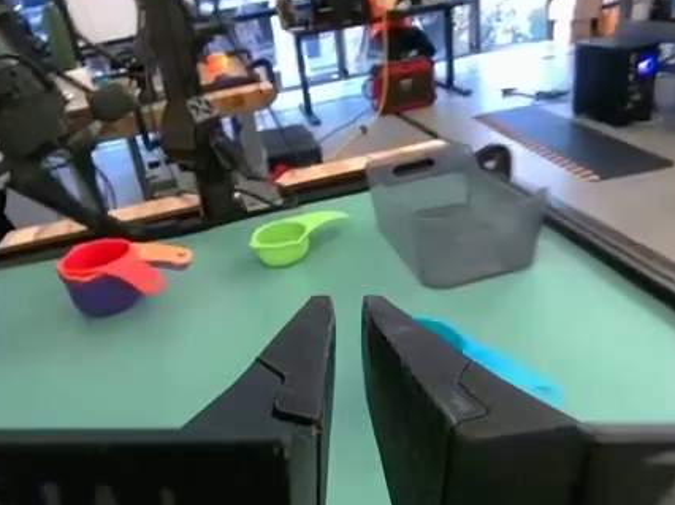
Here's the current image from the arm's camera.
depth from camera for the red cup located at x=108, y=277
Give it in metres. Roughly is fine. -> 0.47 m
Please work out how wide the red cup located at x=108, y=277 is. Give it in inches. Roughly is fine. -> 3 in
